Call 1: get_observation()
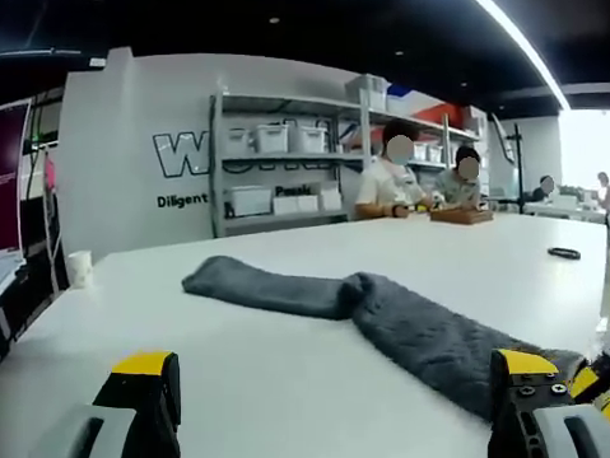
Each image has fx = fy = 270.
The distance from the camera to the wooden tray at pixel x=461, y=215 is 1171 millimetres.
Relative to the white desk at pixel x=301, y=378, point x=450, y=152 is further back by 3178 millimetres.
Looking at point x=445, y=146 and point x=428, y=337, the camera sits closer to point x=428, y=337.
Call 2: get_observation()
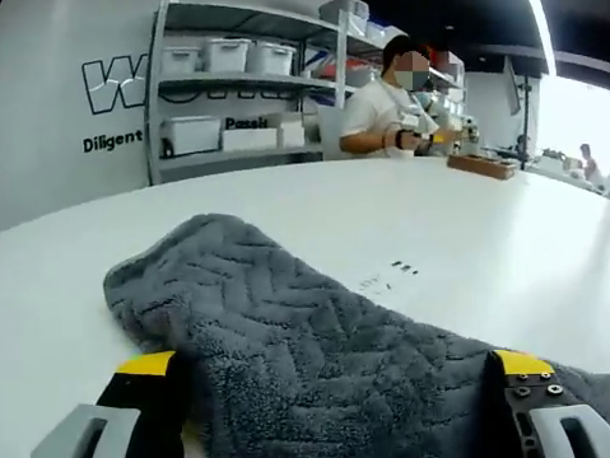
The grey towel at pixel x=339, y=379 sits 91 millimetres from the camera.
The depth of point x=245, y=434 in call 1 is 171 millimetres.
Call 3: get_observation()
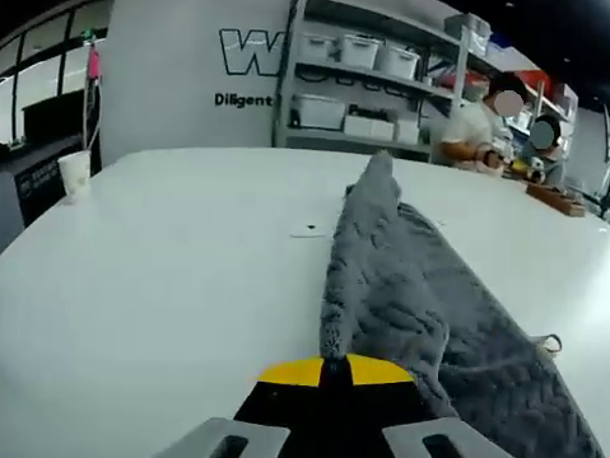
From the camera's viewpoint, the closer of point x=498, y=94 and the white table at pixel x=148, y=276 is the white table at pixel x=148, y=276.
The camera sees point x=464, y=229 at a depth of 408 millimetres.
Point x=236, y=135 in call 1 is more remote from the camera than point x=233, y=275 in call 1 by 1785 millimetres.
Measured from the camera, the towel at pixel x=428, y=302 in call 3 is 206 millimetres away.
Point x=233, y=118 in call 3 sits 2290 millimetres from the camera.
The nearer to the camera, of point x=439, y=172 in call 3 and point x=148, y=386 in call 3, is point x=148, y=386 in call 3.
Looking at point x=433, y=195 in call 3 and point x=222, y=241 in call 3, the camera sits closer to point x=222, y=241 in call 3.
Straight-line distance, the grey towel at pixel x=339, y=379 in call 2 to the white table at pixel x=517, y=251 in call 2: 287 millimetres.
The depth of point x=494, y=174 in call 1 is 4689 millimetres.
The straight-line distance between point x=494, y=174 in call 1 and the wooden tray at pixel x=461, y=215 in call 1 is 4942 millimetres.
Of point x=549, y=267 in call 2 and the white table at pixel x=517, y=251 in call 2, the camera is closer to point x=549, y=267 in call 2.
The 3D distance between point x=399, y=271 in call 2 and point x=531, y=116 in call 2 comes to 6152 millimetres.
